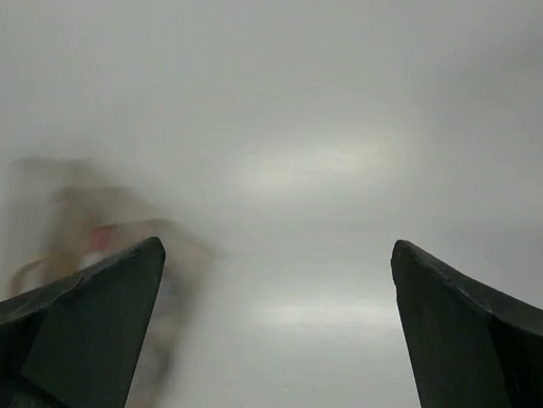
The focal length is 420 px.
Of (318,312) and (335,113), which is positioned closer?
(335,113)

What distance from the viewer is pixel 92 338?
10.2 cm

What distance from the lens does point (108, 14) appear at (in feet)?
1.505

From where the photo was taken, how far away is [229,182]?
396 millimetres

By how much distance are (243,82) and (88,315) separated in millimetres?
311

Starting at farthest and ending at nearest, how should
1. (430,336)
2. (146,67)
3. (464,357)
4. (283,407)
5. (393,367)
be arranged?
1. (146,67)
2. (283,407)
3. (393,367)
4. (430,336)
5. (464,357)

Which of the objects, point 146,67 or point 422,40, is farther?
point 146,67

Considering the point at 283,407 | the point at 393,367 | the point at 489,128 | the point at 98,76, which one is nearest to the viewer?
the point at 489,128

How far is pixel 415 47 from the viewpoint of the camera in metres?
0.299

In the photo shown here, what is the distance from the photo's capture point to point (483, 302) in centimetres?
8.6

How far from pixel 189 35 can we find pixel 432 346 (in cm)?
38.1

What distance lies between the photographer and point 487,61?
0.907 ft

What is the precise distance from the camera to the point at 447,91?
0.956ft

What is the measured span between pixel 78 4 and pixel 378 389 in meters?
0.513

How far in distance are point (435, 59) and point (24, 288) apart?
57.5cm

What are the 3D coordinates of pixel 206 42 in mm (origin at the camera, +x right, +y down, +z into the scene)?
(-62, -154, 395)

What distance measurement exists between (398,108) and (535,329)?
0.264m

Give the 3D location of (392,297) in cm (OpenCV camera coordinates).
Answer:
(9.6, 7.4, 32.6)

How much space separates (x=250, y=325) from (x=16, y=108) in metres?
0.433

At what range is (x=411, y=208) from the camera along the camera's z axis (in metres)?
0.312

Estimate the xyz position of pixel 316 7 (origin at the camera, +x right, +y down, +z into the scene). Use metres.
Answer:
(0.037, -0.161, 0.336)

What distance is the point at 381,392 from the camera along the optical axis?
33.7 cm

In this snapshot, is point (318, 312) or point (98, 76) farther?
point (98, 76)
